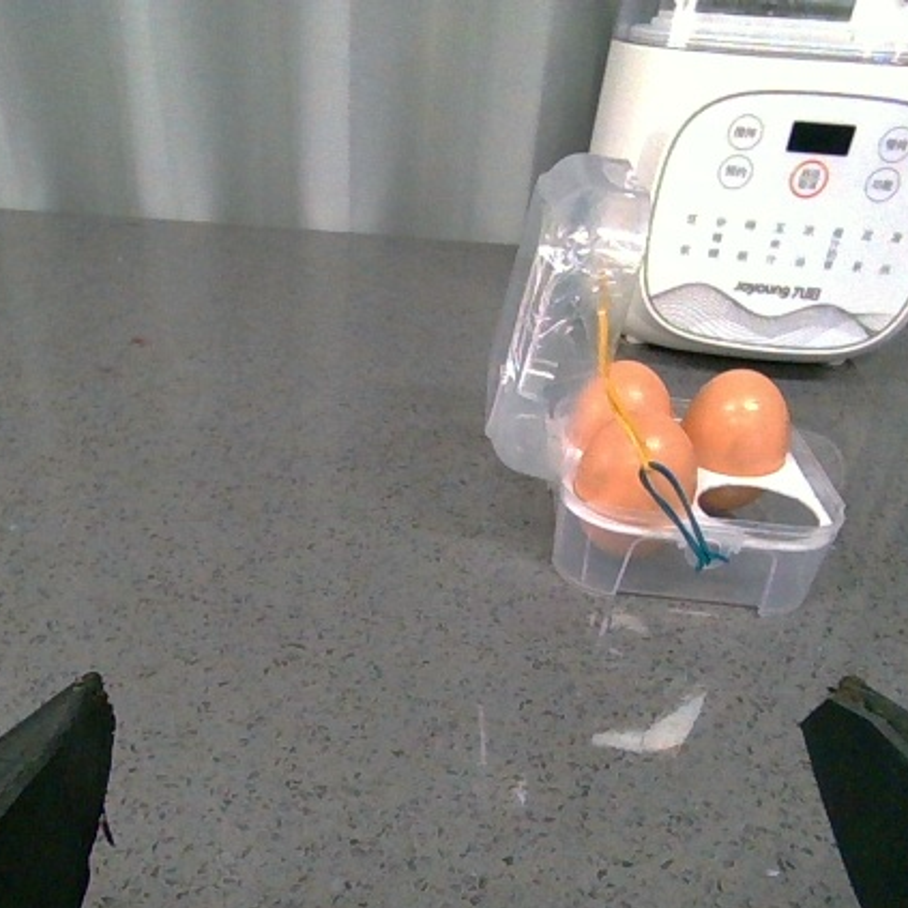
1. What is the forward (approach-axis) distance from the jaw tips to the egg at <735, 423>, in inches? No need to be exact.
9 in
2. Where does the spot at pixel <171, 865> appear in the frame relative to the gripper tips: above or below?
Below
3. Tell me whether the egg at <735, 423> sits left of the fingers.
No
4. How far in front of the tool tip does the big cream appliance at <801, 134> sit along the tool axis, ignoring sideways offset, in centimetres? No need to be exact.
40 cm
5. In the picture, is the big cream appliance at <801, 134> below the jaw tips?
No
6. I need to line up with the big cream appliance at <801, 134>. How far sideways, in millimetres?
Right: 206 mm
